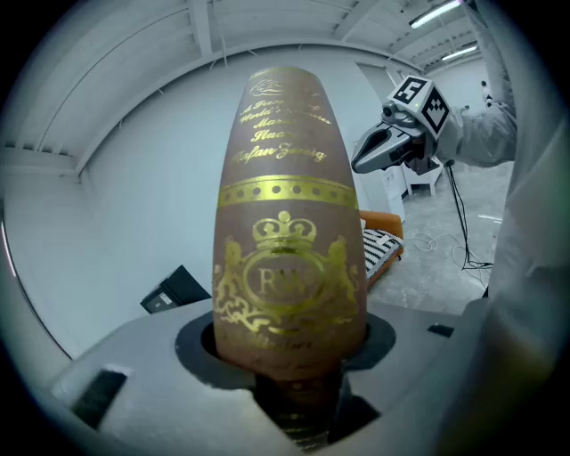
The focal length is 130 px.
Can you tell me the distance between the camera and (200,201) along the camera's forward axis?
1.071 meters

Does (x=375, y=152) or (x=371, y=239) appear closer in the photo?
(x=375, y=152)

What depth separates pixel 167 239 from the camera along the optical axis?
103.6cm

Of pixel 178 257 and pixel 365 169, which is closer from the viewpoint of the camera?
pixel 365 169

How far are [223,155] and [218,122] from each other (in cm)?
33.5

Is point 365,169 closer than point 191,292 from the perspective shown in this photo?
Yes

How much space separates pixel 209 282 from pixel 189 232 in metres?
0.548

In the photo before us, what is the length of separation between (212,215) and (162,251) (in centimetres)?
65.3

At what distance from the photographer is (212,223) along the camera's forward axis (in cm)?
113.5

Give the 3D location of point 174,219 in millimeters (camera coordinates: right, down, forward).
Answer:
(-1024, -74, 1027)

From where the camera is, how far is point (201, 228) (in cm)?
111.5

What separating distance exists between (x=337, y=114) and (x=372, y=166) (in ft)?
5.282

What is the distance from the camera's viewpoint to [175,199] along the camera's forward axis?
1001mm

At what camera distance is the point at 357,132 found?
1.287 metres

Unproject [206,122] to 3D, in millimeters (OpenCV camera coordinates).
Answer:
(-724, -961, 933)

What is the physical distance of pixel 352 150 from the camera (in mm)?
1326

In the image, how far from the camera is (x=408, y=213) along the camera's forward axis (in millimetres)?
1436

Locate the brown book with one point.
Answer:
(289, 250)
